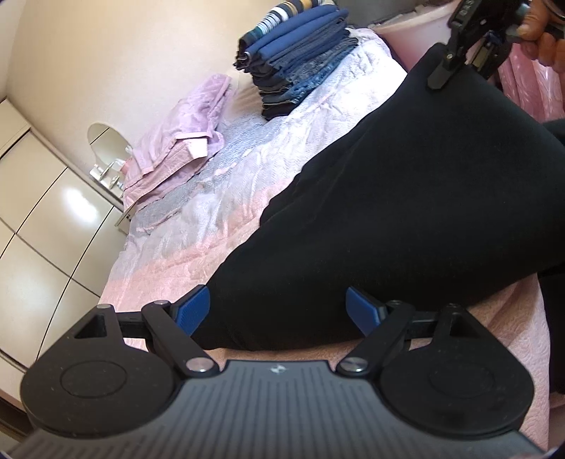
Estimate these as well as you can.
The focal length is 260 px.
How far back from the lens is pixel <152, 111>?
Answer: Roughly 138.9 centimeters from the viewpoint.
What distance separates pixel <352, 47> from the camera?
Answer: Maybe 67.3 centimeters.
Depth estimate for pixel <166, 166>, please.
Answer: It's roughly 101.7 centimeters from the lens.
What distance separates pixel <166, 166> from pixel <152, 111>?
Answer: Just about 65.9 centimeters.
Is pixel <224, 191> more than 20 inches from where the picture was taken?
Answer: yes
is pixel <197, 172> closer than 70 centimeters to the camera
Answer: no
